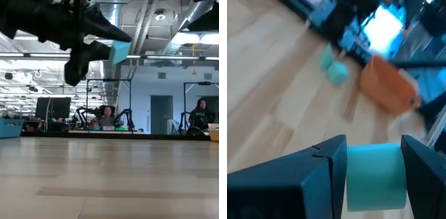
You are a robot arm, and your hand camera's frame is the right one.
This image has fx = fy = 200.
**20 cm — is the light cyan cube block at pixel (374, 176) closer than that to the camera? Return JSON.**
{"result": true}

**Tell me how far into the scene the spot at (349, 44) sits, measured from the camera. Use centimeters. A rough figure will do. Return JSON.**
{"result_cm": 51}

**What's nearer the camera in this picture, the spot at (230, 169) or the spot at (395, 172)? Return JSON.**
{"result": "spot at (395, 172)"}

